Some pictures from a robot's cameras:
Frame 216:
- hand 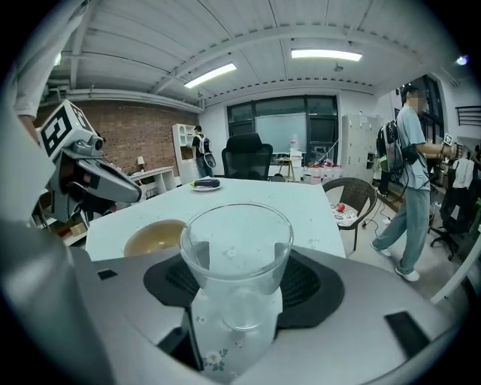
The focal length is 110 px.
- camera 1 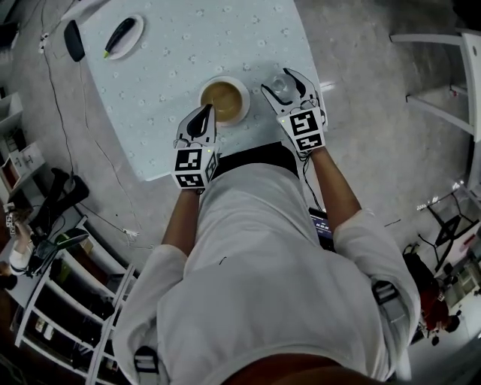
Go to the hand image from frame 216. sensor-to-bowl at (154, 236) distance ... 0.18m
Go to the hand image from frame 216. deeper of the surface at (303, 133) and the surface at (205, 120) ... the surface at (205, 120)
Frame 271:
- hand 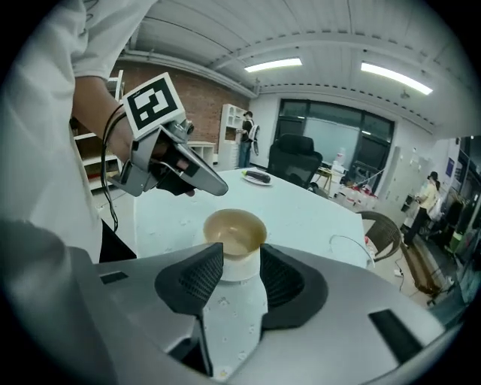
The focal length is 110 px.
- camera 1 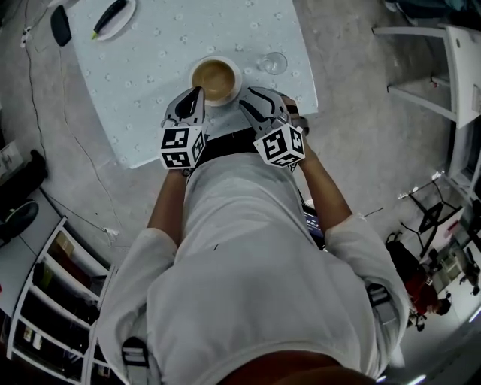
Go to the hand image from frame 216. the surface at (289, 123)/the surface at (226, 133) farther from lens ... the surface at (226, 133)
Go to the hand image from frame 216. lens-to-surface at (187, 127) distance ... 3.13m
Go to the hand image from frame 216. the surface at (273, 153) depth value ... 3.50m
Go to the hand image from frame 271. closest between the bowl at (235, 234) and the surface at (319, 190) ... the bowl at (235, 234)
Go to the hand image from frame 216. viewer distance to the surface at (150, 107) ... 2.14m
